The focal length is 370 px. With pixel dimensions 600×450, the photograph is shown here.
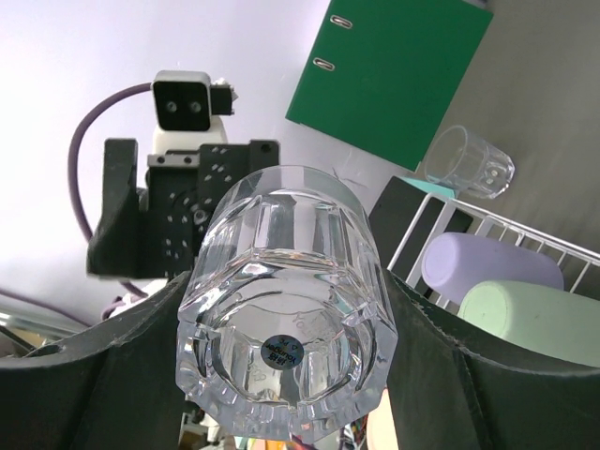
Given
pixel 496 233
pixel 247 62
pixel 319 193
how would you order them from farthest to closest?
pixel 247 62, pixel 496 233, pixel 319 193

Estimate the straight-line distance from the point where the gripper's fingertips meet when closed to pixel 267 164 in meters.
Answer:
0.129

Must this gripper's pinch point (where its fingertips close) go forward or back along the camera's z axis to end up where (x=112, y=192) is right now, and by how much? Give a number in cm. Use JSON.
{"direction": "forward", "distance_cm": 7.3}

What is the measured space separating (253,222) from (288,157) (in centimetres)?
70.2

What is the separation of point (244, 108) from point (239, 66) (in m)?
0.082

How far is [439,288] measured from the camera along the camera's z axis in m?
0.323

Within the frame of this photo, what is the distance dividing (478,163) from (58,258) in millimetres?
869

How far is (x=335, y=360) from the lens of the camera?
109mm

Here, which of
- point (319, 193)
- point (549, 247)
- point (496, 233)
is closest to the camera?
point (319, 193)

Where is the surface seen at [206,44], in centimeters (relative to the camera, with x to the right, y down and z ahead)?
(-18.5, -36.5, 72.4)

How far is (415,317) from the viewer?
0.096 metres

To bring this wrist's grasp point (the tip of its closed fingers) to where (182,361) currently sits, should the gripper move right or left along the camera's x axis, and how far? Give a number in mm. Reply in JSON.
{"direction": "left", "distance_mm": 30}

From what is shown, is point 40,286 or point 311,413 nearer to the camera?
point 311,413

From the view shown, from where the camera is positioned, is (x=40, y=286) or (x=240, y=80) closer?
(x=240, y=80)

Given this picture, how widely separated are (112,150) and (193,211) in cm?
6.7

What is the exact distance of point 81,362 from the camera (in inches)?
2.41

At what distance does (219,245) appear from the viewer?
0.120 m

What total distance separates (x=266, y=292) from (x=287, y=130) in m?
0.725

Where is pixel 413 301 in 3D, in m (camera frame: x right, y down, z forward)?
(0.033, 0.021, 0.107)

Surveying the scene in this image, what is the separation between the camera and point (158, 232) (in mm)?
258

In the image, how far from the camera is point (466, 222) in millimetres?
540

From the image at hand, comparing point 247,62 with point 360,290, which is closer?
point 360,290

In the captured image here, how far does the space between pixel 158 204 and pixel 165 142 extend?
53 millimetres

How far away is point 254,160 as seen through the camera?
0.261m

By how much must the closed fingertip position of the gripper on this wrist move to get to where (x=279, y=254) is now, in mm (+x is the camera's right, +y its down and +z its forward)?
(-2, -13, -42)

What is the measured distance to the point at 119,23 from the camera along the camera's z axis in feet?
2.286

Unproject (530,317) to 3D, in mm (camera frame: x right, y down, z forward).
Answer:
(151, 59, 239)
